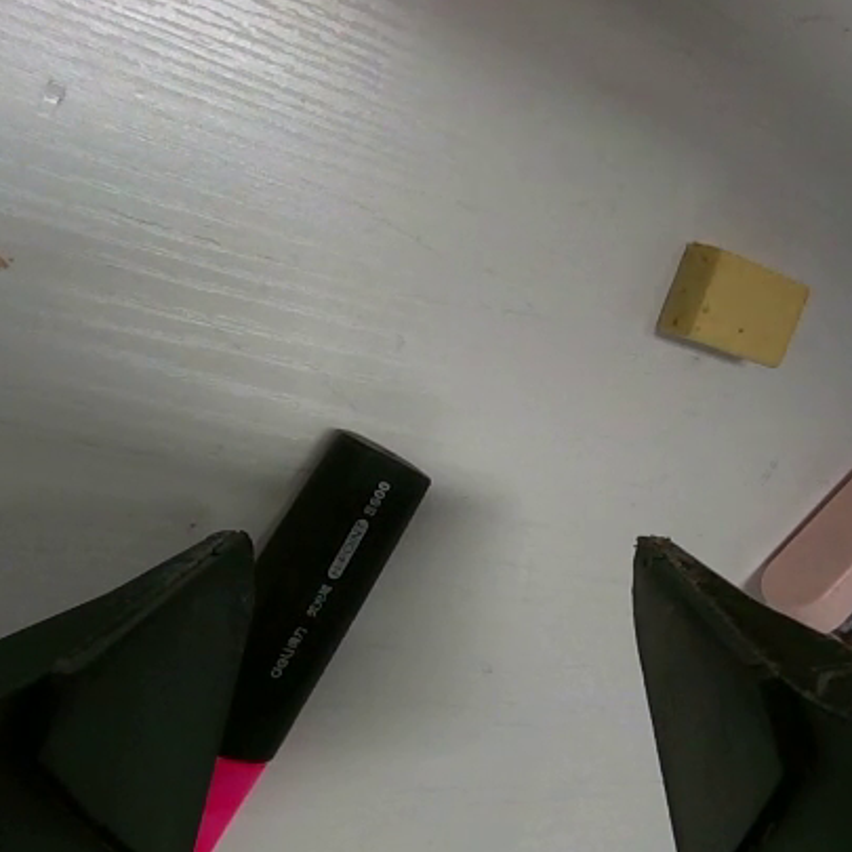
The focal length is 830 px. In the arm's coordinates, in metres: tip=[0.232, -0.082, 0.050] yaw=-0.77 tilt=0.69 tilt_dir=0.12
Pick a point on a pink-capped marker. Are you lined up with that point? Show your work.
Pink-capped marker: pixel (316, 581)
Spot straight below the gripper: (378, 494)
Error right in the image ~ -0.014 m
Error up in the image ~ -0.017 m
Image right, in the arm's axes = (cos(yaw), sin(yaw)) = (cos(-0.77), sin(-0.77)) = (0.718, -0.696)
Image up, in the arm's axes = (-sin(yaw), cos(yaw)) = (0.696, 0.718)
Move = error right * image right + error up * image up = -0.014 * (0.718, -0.696) + (-0.017) * (0.696, 0.718) = (-0.022, -0.002) m
Target = tip + move = (0.232, -0.082) + (-0.022, -0.002) = (0.210, -0.084) m
Length of the move = sqrt((-0.022)**2 + (-0.002)**2) = 0.022 m
Lined up (within 0.02 m)? 0.022 >= 0.02, so no
